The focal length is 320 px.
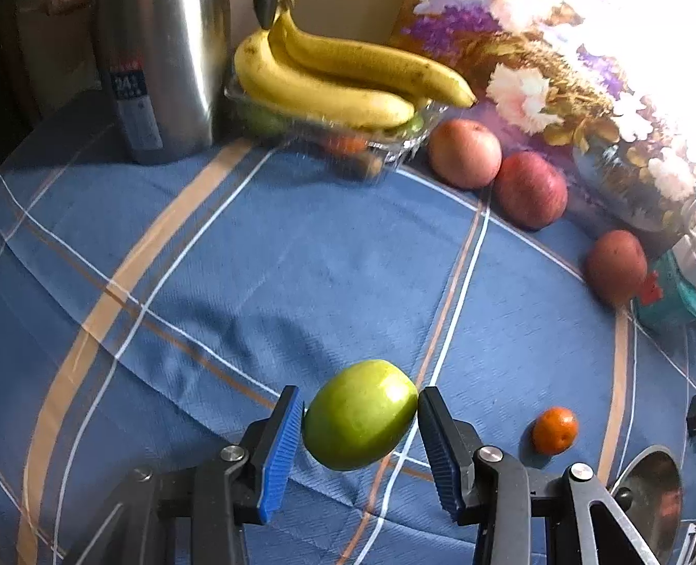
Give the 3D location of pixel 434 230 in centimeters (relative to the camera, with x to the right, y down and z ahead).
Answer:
(7.3, -4.5, 26.0)

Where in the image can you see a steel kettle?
[161,50]

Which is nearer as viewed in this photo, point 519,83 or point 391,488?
point 391,488

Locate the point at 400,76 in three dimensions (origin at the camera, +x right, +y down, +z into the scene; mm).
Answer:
(42, -175, 224)

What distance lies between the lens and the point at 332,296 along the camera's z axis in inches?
8.57

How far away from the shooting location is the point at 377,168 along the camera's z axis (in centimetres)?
26.4

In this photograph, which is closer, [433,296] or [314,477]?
[314,477]

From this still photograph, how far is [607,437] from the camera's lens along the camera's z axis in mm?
195

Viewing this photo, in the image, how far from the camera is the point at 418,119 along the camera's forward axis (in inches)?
9.71

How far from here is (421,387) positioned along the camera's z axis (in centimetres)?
19.8

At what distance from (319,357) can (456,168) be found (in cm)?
20.8

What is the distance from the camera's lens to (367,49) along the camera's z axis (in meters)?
0.219

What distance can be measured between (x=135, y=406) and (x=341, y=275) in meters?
0.171

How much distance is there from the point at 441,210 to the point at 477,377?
149 millimetres

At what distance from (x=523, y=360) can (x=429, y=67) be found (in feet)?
0.827

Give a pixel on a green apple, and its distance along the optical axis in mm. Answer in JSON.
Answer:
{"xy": [360, 415], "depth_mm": 105}

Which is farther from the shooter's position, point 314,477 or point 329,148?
point 329,148

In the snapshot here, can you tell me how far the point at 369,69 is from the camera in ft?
0.749

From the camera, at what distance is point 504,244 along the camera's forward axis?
0.268 m

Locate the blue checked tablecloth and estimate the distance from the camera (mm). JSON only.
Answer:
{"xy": [259, 267], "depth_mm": 219}
